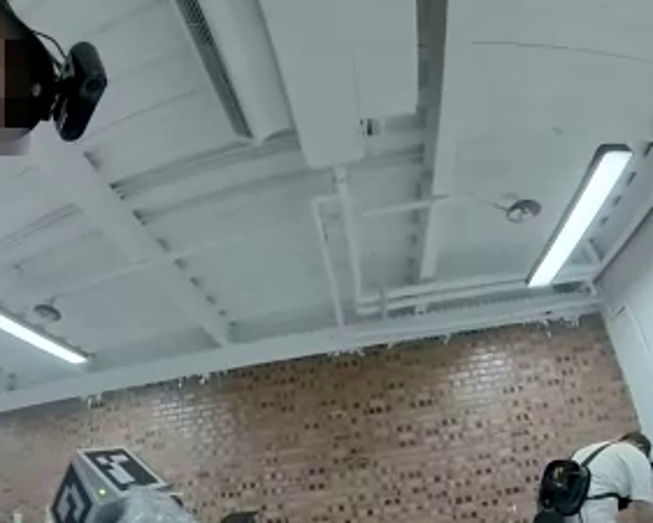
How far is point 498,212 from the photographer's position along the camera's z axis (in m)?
2.265

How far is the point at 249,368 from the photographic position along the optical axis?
2938 millimetres

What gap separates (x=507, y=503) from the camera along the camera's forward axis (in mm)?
1895

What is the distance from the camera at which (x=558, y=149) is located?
6.214 feet

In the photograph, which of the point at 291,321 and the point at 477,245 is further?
the point at 291,321

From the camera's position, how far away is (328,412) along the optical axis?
2.569m

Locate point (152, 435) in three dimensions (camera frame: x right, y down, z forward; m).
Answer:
(-1.627, 1.476, 2.729)

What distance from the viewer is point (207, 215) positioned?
7.072ft

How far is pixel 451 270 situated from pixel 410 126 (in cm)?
128.5

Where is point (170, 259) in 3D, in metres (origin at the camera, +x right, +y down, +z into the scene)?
(-0.990, -0.053, 2.227)

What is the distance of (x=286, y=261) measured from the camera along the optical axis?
2.520 metres

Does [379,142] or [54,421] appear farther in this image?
[54,421]

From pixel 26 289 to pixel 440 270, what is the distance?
3.221 meters

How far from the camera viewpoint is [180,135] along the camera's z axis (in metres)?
1.747

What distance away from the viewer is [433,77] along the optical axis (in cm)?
156.3

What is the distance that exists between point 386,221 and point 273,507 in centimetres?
223.1

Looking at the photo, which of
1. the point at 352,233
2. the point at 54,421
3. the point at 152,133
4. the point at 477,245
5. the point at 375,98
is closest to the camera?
the point at 375,98

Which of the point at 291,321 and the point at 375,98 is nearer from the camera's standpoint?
the point at 375,98

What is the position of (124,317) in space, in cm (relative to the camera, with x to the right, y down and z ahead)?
(-172.5, 38.2, 279.0)

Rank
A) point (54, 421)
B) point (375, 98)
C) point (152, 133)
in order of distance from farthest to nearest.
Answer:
point (54, 421), point (152, 133), point (375, 98)

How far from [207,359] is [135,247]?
4.471 ft

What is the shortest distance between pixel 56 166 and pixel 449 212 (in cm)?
215.9

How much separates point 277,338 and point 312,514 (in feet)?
4.949
